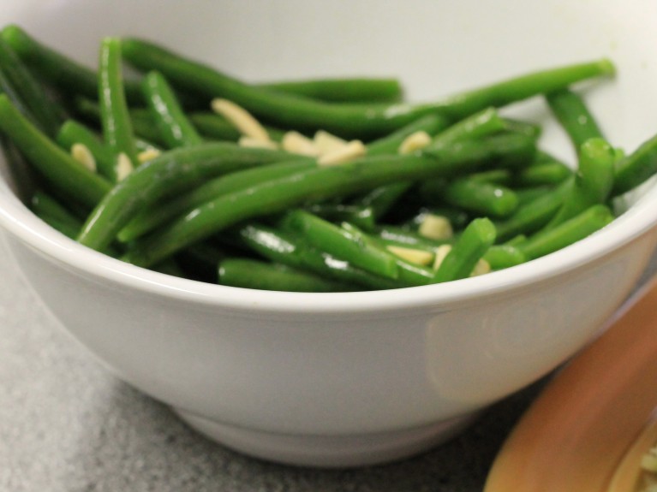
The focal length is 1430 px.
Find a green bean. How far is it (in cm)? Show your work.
Location: (348, 112)
Edges: (126, 60), (611, 74)
Span in the image = √((611 − 126)² + (74 − 60)²) = 485 px
Real span ≈ 11.9 cm
Distance = focal length × real span ÷ span in the image = 1430 × 11.9 ÷ 485 = 35.1 cm
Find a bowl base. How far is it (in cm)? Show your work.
Location: (329, 442)
Edges: (174, 411), (466, 427)
Span in the image = √((466 − 174)² + (427 − 411)²) = 292 px
Real span ≈ 6.1 cm
Distance = focal length × real span ÷ span in the image = 1430 × 6.1 ÷ 292 = 29.9 cm
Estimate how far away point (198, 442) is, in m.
0.312
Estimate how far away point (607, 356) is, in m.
0.313
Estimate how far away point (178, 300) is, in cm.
25.2
